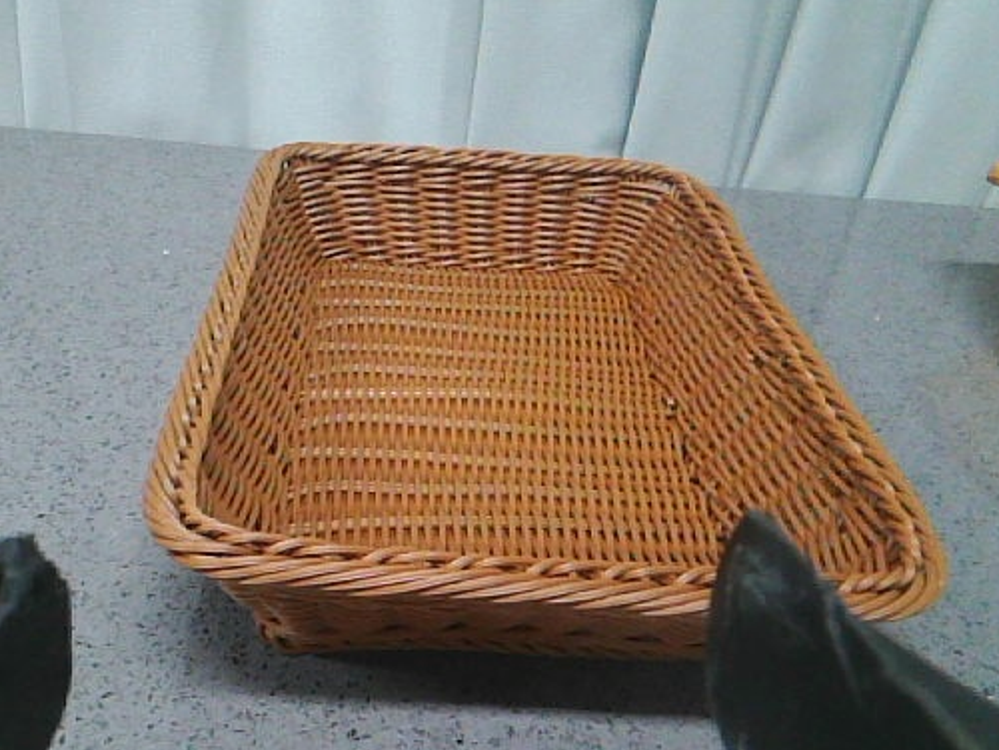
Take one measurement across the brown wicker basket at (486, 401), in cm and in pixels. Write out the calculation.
True size ≈ 24.3 cm
Opposite edges: (173, 396), (851, 404)
Apparent size = √((851 − 173)² + (404 − 396)²) = 678 px
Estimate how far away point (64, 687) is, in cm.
9.8
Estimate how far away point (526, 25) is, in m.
0.666
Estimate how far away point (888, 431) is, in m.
0.474
